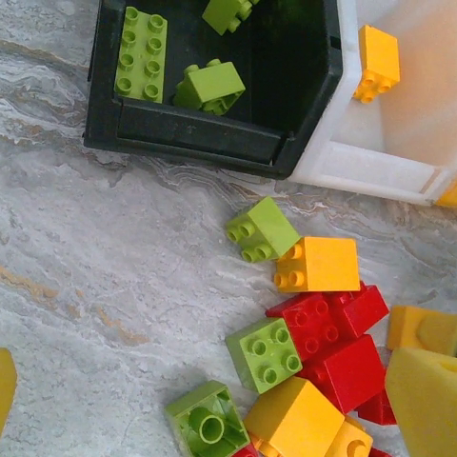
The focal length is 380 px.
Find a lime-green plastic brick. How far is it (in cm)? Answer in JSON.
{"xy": [204, 418], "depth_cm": 18.5}
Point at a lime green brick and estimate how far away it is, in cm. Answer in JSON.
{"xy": [210, 89], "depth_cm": 21.2}
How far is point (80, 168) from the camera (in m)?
0.211
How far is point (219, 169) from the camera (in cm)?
24.2
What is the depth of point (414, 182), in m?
0.250
